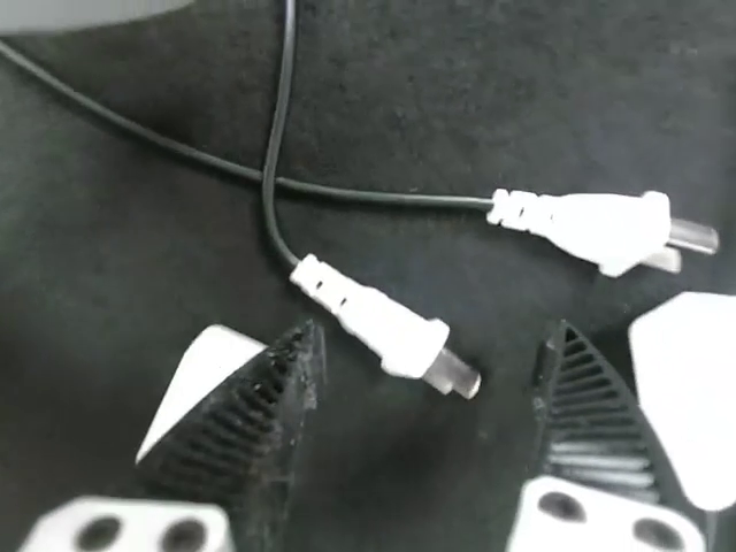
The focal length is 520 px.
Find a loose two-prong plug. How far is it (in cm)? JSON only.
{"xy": [380, 328], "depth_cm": 13.2}
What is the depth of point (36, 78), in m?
0.126
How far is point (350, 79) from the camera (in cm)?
13.2
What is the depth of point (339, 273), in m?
0.143
